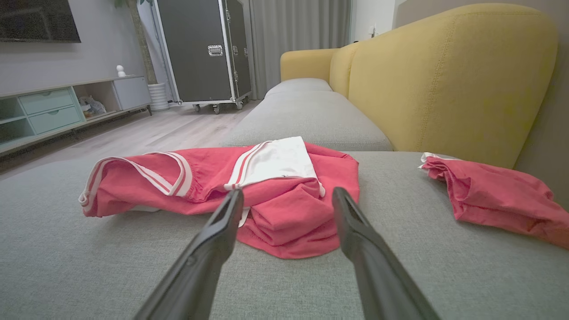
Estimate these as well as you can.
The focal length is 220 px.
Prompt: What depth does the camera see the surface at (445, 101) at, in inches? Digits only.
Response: 20.9

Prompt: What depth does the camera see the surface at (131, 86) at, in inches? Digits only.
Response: 97.9

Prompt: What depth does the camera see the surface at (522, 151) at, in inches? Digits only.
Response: 22.5

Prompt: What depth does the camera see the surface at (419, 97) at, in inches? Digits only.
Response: 22.6

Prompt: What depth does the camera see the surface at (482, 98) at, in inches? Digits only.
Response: 20.1

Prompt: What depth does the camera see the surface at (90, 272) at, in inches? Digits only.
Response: 8.5

